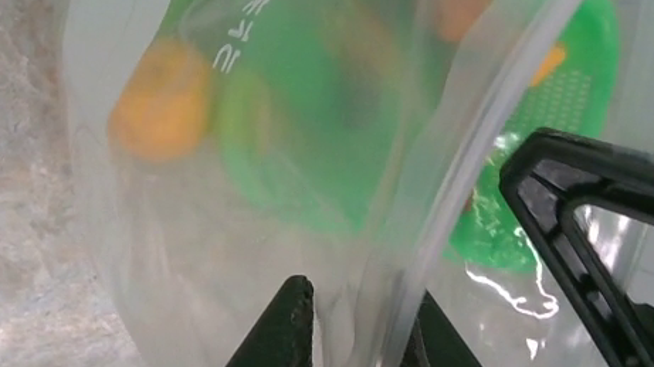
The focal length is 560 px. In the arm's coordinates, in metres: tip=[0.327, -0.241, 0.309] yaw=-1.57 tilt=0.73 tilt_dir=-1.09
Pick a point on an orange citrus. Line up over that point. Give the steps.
Orange citrus: pixel (159, 98)
Spot straight below the gripper: (352, 303)
Gap right in the image ≈ 0.058 m (measured in the arm's xy plane; from this camera angle, the point appears left of the landing spot)
Gap up in the image ≈ 0.004 m
Image right, in the arm's axes = (cos(yaw), sin(yaw)) = (cos(-1.57), sin(-1.57)) = (0.001, -1.000)
Image up, in the arm's axes = (-sin(yaw), cos(yaw)) = (1.000, 0.001)
Move = gap right × image right + gap up × image up = 0.058 × (0.001, -1.000) + 0.004 × (1.000, 0.001) = (0.004, -0.058) m
Goal = tip + move = (0.327, -0.241) + (0.004, -0.058) = (0.331, -0.299) m
Distance to move = √(0.004² + (-0.058)²) = 0.058 m
Lined up before moving (within 0.02 m)? 0.058 ≥ 0.02, so no
